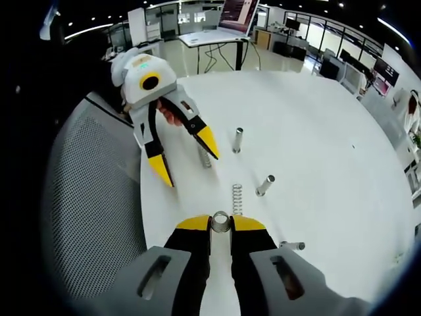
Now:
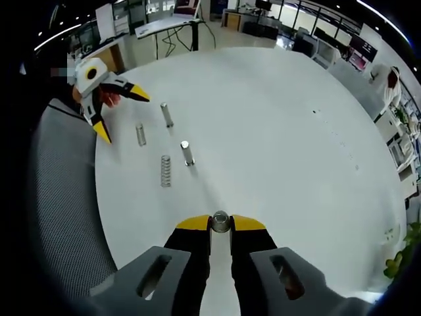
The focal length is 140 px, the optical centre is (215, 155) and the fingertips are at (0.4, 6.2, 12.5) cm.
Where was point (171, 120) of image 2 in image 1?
[239, 146]
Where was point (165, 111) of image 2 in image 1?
[238, 137]
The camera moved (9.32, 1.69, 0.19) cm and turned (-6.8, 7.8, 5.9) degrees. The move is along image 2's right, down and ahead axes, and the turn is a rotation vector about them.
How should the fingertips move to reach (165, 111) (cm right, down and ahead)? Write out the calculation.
Same point in image 1: (238, 137)
Lens distortion: too large to triangulate
Depth ≈ 23.3 cm
Right of the camera ≈ -9.2 cm
Down from the camera ≈ -8.0 cm
Offset = (right, down, depth) − fingertips = (-9.2, -8.0, 23.3) − (0.4, 6.2, 12.5) = (-9.6, -14.2, 10.8) cm
Is that point where the fingertips would close? no
